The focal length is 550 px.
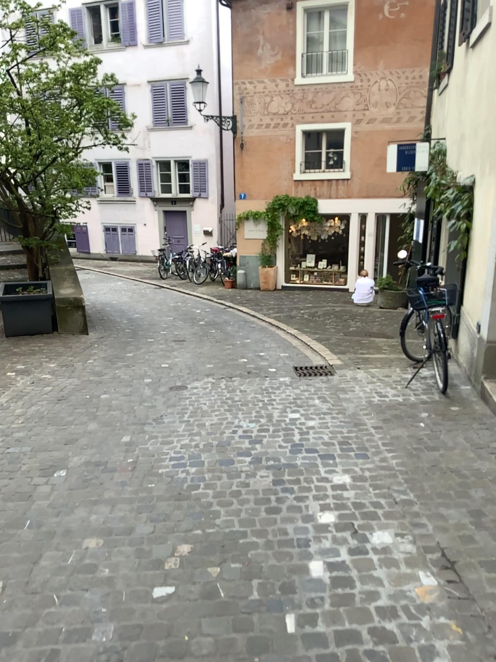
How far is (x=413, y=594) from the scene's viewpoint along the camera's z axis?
86.4 inches

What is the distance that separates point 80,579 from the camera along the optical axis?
2.38 m

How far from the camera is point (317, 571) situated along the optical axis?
7.76 ft

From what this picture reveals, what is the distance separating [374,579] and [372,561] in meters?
0.12

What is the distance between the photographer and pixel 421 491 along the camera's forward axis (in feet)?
9.94

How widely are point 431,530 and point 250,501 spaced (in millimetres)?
944

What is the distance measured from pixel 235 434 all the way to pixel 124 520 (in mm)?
1268

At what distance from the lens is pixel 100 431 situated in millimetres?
4070

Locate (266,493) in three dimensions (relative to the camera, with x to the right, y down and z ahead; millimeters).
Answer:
(108, 959, 3082)

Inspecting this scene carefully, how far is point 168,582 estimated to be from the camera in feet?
7.68

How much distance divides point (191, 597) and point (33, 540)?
3.08 ft

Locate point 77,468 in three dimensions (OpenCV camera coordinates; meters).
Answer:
(-1.08, 0.92, 3.48)

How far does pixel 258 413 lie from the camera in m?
4.38

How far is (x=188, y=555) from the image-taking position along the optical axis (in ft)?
8.28

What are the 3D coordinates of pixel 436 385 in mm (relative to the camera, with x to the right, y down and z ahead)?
(1725, 560, 4969)

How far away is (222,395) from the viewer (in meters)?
4.85
